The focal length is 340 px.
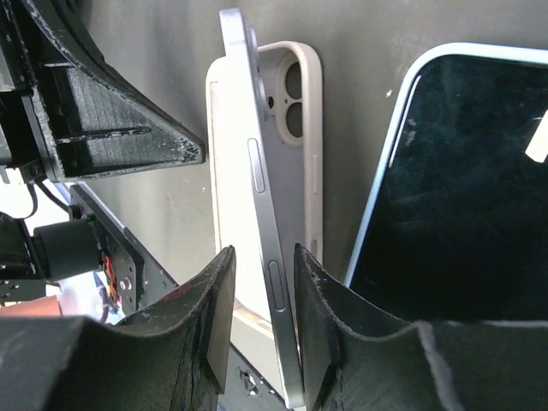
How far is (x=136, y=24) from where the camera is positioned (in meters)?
0.255

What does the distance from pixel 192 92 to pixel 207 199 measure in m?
0.071

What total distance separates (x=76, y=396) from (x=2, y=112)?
0.622ft

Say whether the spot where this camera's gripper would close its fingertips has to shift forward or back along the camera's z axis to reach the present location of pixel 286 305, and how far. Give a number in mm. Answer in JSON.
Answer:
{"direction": "back", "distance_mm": 28}

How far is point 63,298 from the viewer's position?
663 millimetres

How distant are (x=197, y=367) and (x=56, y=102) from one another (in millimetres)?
173

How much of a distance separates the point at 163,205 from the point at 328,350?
0.804ft

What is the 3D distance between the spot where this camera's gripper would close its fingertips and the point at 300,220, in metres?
0.023

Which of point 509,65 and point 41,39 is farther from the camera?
point 41,39

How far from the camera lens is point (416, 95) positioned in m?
0.108

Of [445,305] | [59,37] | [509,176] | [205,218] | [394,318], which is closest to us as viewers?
[394,318]

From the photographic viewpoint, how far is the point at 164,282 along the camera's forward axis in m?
0.307

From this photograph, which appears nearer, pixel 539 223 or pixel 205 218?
pixel 539 223

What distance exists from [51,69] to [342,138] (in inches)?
6.17

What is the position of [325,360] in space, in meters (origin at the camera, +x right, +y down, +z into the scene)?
(0.010, 0.030, 0.066)

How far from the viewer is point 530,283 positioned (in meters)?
0.096

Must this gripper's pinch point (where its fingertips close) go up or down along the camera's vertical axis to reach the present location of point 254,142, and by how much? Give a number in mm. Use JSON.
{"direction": "up", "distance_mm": 43}

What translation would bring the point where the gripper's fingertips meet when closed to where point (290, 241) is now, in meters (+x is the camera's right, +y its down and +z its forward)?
(0.011, -0.005, 0.003)

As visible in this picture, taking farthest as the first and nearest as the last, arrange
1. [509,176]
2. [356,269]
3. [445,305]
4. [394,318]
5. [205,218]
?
[205,218] > [356,269] > [445,305] > [509,176] > [394,318]

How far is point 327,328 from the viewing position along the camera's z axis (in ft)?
0.220

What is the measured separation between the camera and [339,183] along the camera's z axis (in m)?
0.151

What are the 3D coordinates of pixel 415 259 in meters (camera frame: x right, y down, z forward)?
(0.051, 0.018, 0.120)

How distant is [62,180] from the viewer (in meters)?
0.188

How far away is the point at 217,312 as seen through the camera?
0.095m

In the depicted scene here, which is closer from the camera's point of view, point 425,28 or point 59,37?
point 425,28

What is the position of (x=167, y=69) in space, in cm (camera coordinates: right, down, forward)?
(-7.5, -9.8, 23.6)

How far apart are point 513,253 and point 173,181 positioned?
223mm
